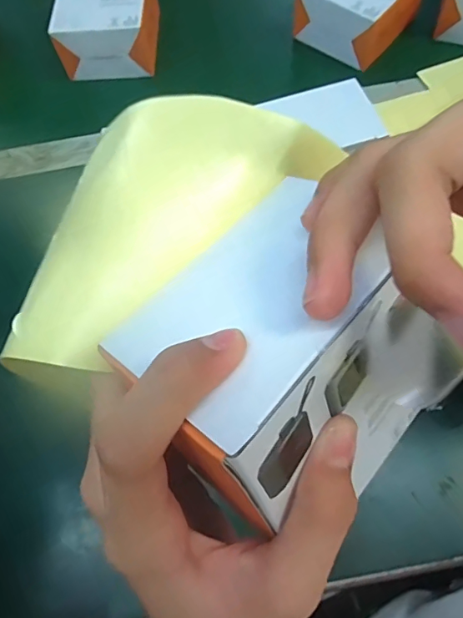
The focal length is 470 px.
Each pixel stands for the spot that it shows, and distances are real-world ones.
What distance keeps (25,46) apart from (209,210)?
0.772 meters

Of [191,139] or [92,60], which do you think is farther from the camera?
[92,60]

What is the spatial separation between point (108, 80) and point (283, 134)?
44.6 cm

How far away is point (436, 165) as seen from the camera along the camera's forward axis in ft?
0.369

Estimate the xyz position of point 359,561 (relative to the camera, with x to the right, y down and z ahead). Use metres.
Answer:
(0.089, 0.173, 0.329)

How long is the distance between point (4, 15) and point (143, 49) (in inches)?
14.91

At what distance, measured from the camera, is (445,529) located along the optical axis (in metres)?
0.332

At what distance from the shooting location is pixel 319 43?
0.520m

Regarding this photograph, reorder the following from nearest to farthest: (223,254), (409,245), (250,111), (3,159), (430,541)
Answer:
(409,245) < (223,254) < (250,111) < (430,541) < (3,159)

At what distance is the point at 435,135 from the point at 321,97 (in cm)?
28.0

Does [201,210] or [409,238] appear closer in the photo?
[409,238]

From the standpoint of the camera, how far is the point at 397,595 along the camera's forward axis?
14.24 inches

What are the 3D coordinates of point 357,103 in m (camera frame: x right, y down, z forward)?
(0.094, -0.154, 0.340)

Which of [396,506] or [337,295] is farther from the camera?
[396,506]

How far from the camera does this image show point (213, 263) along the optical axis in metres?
0.154

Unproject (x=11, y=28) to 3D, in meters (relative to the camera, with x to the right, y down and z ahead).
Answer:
(-0.350, -0.447, 0.726)

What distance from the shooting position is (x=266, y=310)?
141 millimetres

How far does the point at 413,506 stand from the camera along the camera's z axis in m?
0.339

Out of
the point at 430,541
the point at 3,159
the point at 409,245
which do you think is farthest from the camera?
the point at 3,159

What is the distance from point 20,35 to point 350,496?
857mm

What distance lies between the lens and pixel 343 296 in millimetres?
121

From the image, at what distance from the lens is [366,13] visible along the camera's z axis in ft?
1.506

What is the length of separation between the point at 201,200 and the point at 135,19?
41.6cm
